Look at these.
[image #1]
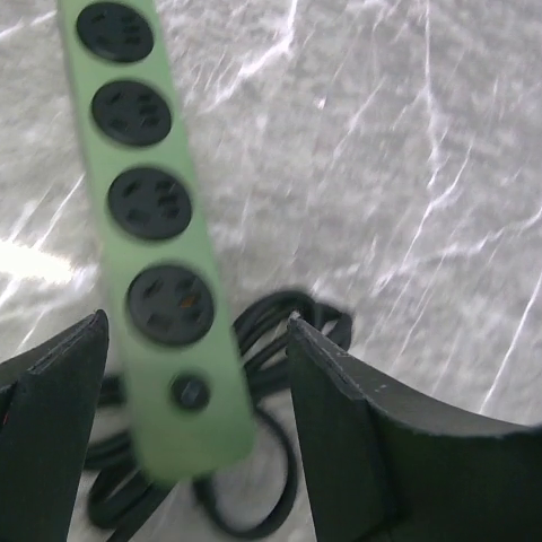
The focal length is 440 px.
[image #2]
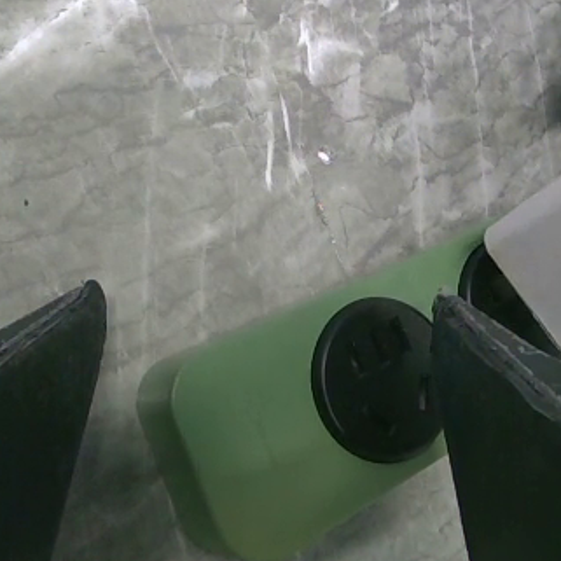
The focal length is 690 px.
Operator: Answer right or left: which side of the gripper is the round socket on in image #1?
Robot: Left.
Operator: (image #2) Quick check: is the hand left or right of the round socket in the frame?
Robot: Left.
